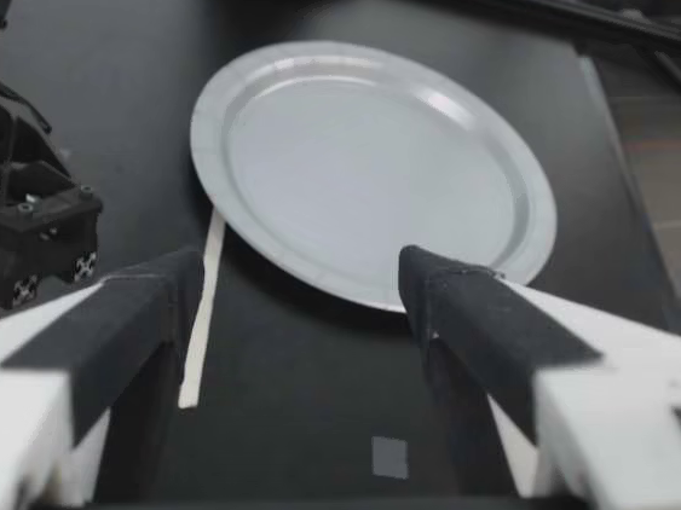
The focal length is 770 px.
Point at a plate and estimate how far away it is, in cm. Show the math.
Pixel: (340, 154)
Edge pixels: (193, 118), (554, 238)
Apparent span = sqrt((554 - 193)^2 + (238 - 118)^2) = 380 px
Real span ≈ 25.7 cm
Depth = focal length * real span / apparent span = 770 * 25.7 / 380 = 52.1 cm
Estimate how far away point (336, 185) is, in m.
0.520
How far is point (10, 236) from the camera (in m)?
0.277
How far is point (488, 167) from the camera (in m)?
0.575
